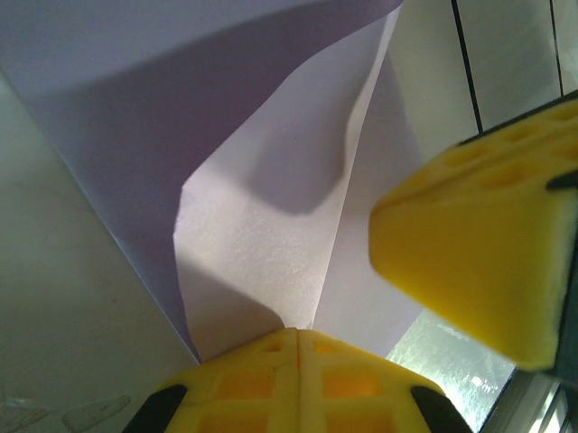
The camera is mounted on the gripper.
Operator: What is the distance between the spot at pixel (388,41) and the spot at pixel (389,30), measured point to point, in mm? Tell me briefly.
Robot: Estimated: 4 mm.
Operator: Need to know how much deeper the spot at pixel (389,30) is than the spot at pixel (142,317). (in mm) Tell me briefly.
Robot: My estimate is 41 mm.
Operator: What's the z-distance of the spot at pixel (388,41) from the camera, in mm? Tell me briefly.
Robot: Somewhere near 114 mm.
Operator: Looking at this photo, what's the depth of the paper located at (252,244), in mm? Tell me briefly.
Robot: Estimated at 87 mm.
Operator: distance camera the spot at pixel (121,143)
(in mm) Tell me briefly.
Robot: Close to 69 mm.
